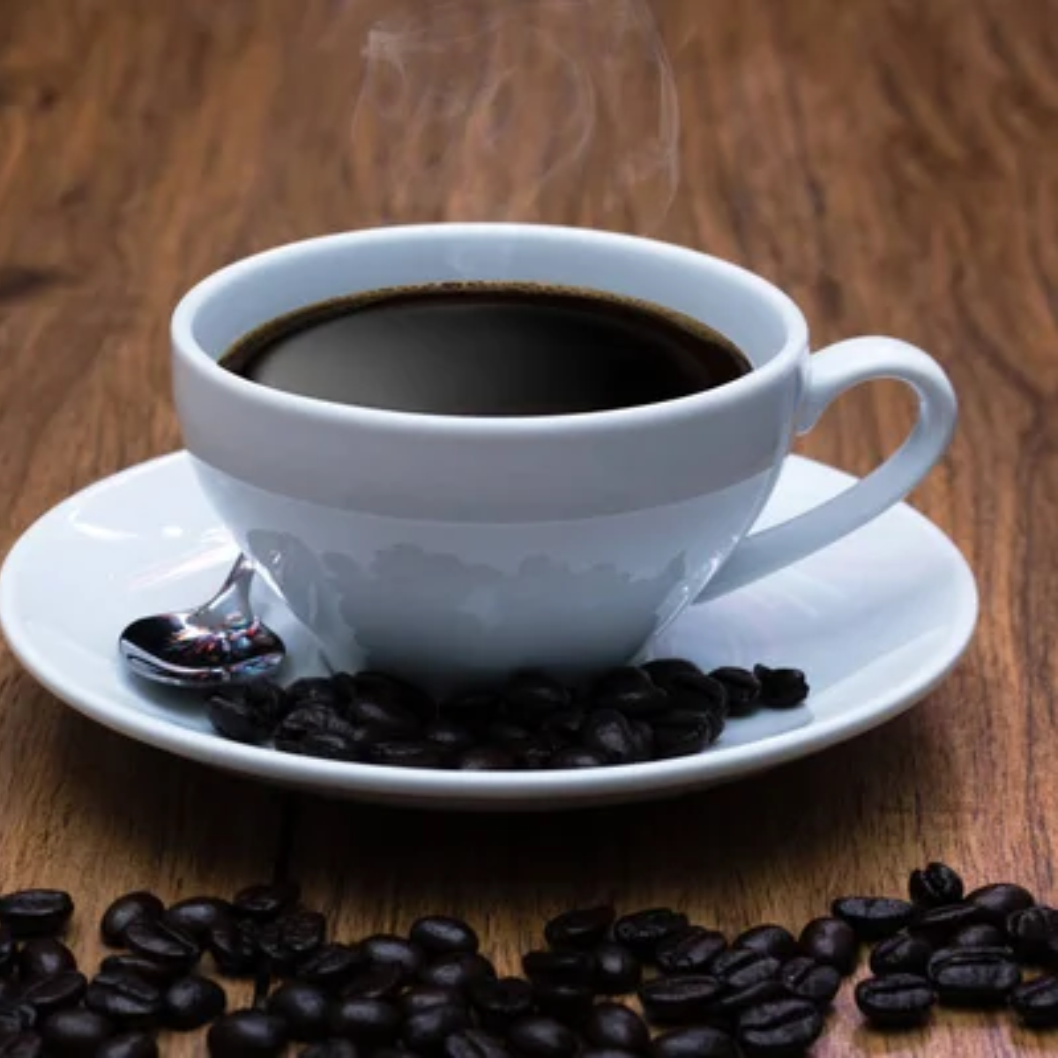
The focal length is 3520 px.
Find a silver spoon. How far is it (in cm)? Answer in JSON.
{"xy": [204, 641], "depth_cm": 53.8}
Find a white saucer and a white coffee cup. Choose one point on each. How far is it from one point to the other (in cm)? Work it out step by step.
White saucer: at (781, 620), depth ≈ 55.4 cm
White coffee cup: at (522, 485), depth ≈ 49.9 cm
Difference across the image ≈ 4.9 cm
Depth difference = 55.4 - 49.9 = 5.5 cm
Distance = √(difference across the image² + depth difference²) = √(4.9² + 5.5²) = 7.4 cm
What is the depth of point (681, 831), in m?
0.51
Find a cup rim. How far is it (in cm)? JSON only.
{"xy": [482, 424], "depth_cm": 49.6}
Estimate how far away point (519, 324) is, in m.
0.56
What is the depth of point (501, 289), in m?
0.57
